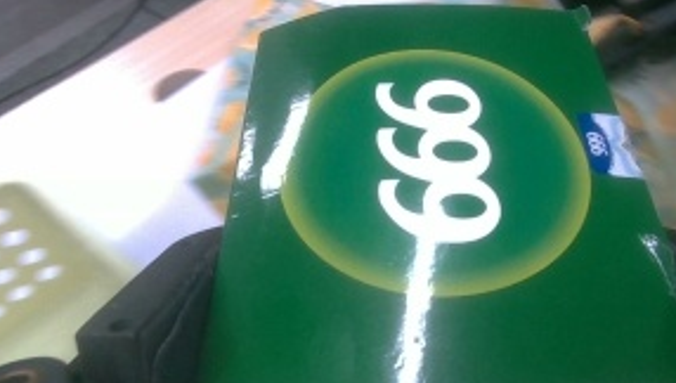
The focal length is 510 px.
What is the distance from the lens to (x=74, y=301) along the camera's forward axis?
28.7 centimetres

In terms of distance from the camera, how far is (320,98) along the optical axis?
0.09 metres

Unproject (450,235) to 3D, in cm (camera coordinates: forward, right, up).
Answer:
(7.2, 1.6, -0.6)

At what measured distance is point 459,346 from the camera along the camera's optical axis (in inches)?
2.46

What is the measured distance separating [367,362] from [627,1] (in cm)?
21.2

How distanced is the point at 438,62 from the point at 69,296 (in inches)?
10.47

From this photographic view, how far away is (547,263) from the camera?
0.223ft

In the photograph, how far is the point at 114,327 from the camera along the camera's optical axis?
2.54 inches

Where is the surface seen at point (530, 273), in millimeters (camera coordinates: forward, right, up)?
(67, 26, -11)

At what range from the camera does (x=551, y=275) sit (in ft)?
0.22

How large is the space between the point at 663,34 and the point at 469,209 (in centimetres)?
17.8

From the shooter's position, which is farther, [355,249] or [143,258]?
[143,258]

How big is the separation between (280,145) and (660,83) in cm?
19.7

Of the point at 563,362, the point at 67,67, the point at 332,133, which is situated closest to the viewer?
the point at 563,362

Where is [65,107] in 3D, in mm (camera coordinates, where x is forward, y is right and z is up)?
(425, -211, 65)

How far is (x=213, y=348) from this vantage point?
68 millimetres

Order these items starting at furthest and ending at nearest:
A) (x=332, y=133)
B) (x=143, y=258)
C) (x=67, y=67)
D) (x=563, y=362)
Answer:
(x=67, y=67)
(x=143, y=258)
(x=332, y=133)
(x=563, y=362)

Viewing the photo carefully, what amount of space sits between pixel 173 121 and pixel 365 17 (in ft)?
1.00

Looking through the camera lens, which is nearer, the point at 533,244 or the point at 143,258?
the point at 533,244

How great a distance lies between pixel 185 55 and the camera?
460mm

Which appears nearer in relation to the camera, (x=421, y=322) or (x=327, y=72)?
(x=421, y=322)

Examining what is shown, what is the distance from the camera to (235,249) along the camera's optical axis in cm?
7.6

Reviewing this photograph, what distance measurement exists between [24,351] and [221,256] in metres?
0.25
